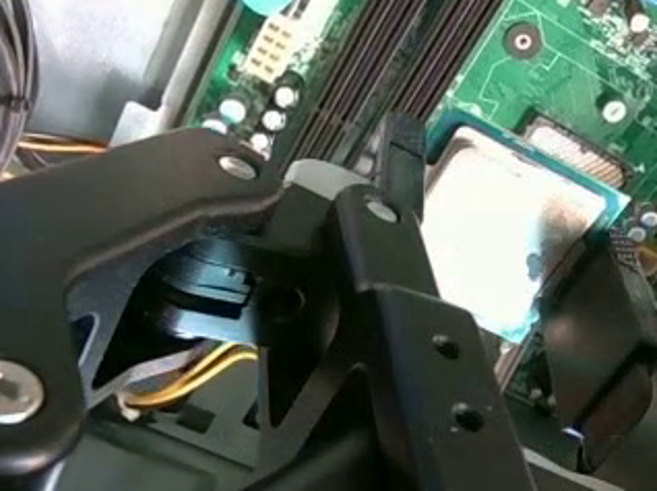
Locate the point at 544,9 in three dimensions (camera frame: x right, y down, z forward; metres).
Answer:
(0.066, -0.073, 0.247)

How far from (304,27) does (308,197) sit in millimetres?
148

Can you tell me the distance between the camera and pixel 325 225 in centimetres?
11.4

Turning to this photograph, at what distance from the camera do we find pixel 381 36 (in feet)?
0.835

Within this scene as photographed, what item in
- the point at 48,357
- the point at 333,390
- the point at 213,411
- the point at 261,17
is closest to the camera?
the point at 48,357

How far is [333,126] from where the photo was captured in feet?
0.893

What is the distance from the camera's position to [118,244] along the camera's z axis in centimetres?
8.8

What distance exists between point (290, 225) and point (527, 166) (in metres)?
0.048

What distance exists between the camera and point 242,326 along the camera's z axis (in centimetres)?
11.0

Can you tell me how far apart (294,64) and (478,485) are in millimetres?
214

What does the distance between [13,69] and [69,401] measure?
196 millimetres

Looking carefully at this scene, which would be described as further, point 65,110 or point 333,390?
point 65,110

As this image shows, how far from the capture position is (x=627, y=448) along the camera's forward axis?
0.108 metres

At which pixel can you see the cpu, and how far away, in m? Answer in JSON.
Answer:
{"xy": [507, 211], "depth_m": 0.142}

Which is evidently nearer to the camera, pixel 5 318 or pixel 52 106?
pixel 5 318

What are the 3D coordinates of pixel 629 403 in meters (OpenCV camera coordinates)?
(0.046, 0.024, 0.119)

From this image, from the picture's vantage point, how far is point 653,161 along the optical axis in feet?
0.878

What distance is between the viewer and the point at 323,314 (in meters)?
0.108
